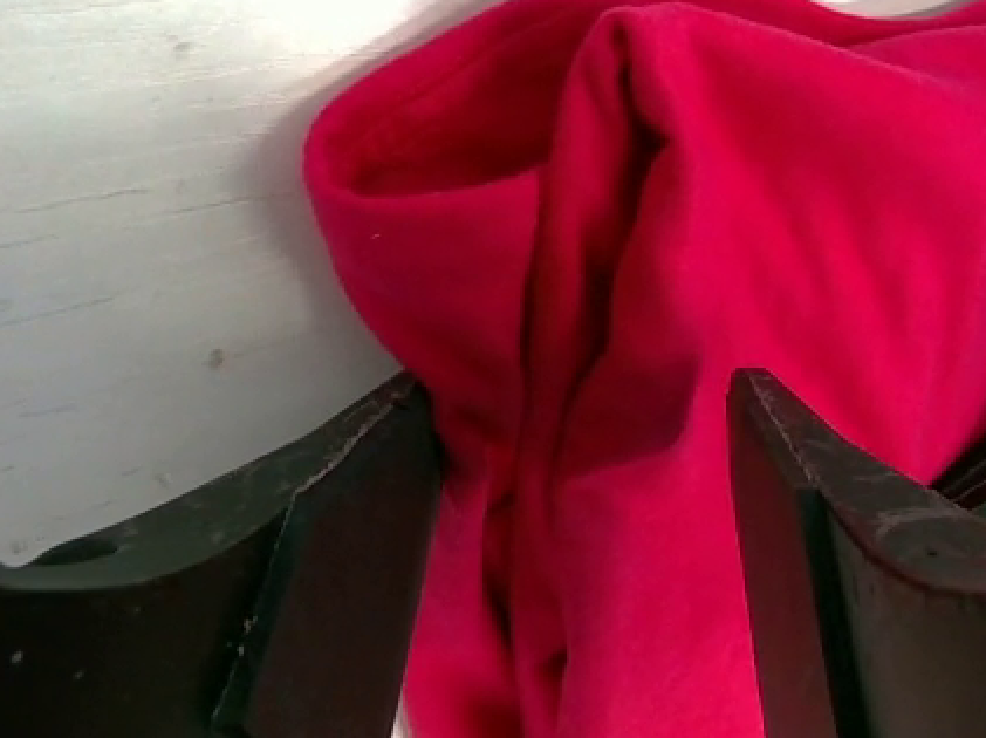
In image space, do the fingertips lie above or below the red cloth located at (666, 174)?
below
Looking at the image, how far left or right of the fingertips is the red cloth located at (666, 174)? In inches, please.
0.5 inches to the right
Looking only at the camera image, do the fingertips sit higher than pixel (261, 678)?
yes
